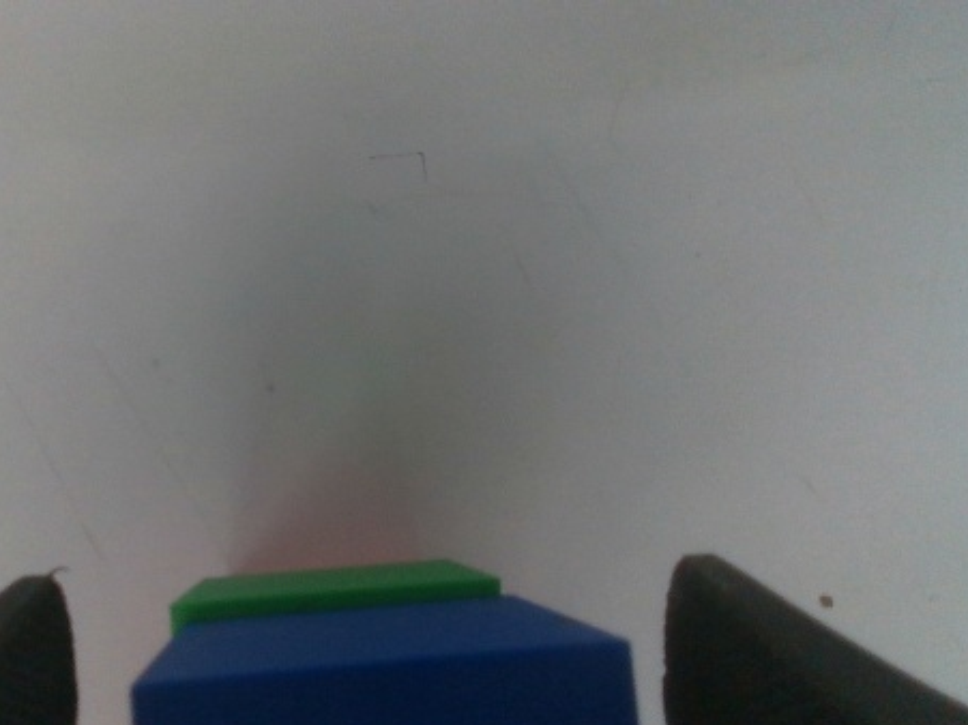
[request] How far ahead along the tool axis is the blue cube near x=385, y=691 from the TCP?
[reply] 0.7 cm
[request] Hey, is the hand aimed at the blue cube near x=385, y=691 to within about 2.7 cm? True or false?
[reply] true
